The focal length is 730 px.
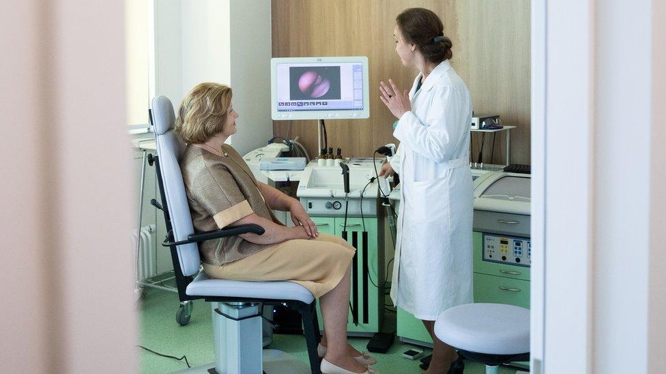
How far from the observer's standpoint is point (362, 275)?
3455 mm

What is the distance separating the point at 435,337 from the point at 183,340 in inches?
51.5

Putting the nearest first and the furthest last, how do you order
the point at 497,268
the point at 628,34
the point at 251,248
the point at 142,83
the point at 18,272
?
the point at 18,272
the point at 628,34
the point at 251,248
the point at 497,268
the point at 142,83

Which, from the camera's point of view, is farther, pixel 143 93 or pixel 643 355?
pixel 143 93

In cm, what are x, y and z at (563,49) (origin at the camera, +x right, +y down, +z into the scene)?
(47, -28, 147)

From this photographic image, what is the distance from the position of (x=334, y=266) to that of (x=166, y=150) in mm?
748

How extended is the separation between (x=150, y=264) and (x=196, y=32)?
139 cm

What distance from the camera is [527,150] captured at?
12.0ft

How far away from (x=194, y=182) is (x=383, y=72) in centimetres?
186

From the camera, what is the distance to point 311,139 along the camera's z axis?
4.40 meters

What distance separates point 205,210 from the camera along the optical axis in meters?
2.58

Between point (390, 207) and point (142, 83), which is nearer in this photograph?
point (390, 207)

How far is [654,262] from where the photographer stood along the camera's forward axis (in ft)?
4.96

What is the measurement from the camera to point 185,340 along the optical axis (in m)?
3.55

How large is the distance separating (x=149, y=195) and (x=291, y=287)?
80.3 inches

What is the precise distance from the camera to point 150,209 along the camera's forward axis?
4.37 meters

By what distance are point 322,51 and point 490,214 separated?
168 cm

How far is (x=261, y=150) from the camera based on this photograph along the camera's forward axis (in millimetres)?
4055

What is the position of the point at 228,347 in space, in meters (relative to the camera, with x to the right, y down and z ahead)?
(-0.39, 0.60, 2.72)

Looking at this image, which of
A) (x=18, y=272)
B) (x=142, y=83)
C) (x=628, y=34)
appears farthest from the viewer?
(x=142, y=83)

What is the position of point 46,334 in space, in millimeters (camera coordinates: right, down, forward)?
(-252, 130, 638)

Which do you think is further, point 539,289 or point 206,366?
point 206,366

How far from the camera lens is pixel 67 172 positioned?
2.12 ft
